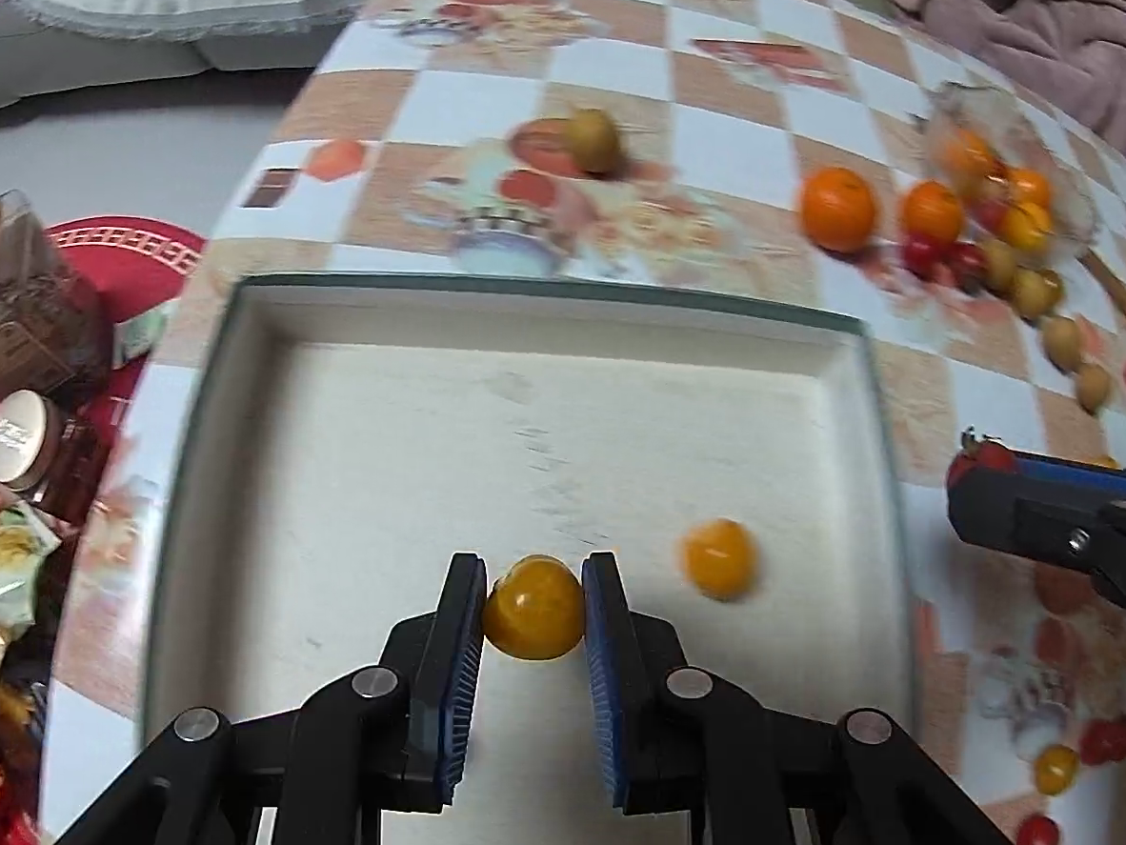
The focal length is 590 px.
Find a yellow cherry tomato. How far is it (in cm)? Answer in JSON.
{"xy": [531, 617], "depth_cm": 11.0}
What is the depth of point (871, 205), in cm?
21.1
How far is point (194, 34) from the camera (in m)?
0.75
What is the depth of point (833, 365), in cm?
19.6
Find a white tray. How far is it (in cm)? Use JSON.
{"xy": [377, 428], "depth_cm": 18.4}
